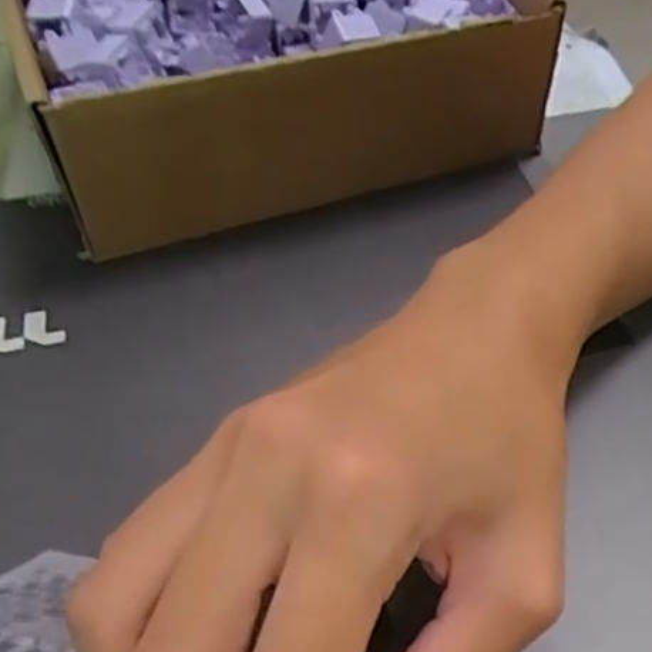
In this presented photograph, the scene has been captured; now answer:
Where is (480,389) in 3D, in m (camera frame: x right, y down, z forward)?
(0.035, 0.014, 0.178)

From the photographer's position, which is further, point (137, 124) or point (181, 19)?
point (181, 19)

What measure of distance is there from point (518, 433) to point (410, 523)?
0.143ft

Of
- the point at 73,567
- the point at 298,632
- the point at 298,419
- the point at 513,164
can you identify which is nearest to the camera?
the point at 298,632

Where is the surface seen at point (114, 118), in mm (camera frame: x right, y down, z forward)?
(-70, -69, 271)

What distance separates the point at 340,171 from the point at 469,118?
5.8cm

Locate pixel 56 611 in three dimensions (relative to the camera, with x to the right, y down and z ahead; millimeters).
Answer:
(-70, 74, 216)

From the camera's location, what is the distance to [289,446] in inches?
6.23

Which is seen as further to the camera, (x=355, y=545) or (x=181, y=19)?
(x=181, y=19)

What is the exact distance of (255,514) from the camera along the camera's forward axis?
0.155 metres

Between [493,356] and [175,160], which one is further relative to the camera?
[175,160]

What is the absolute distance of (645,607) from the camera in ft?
0.682

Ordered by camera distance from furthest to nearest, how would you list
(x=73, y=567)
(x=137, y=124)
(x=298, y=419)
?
(x=137, y=124)
(x=73, y=567)
(x=298, y=419)

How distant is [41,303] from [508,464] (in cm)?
19.6

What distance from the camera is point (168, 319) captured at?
29.2cm

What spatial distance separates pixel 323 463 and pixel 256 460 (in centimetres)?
1.5

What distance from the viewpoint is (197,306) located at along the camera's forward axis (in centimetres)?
29.6

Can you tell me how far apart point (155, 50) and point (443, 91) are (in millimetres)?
122

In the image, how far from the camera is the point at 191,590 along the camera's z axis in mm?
151

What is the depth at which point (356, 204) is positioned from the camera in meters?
0.332

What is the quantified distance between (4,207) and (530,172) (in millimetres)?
226

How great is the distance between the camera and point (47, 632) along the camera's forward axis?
213mm

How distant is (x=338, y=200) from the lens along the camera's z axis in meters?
0.332
